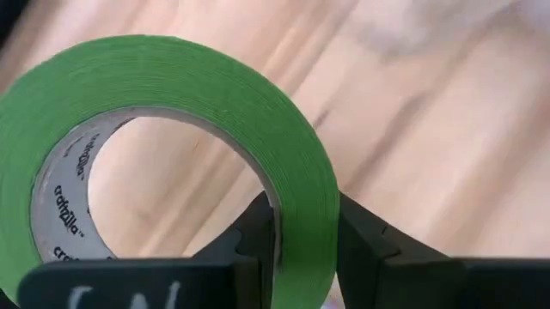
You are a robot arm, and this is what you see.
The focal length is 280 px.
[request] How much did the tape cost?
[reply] The photo can't show what the tape cost.
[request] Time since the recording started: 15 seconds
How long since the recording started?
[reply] The recording started 15 seconds ago.
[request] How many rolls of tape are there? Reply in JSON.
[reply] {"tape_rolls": 1}
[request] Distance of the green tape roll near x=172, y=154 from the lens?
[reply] Looks like 18.2 cm.
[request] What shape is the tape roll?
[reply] It is ring-shaped, with a round hole in the middle.
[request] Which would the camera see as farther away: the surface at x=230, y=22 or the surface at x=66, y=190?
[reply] The surface at x=230, y=22 sits farther back.
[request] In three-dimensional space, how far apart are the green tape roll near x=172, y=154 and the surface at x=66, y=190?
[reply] Around 8.5 cm, point to point.
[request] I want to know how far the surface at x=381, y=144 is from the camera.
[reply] 17.2 cm, roughly.
